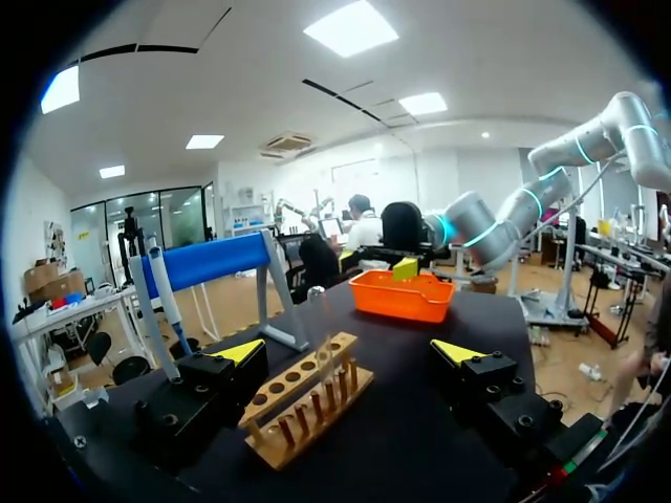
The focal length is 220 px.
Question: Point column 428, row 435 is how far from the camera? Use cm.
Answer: 22.4 cm.

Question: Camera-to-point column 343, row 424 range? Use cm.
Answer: 26.5 cm.

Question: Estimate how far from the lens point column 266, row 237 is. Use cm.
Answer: 44.7 cm.

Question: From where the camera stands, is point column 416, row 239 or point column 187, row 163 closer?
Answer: Point column 416, row 239.

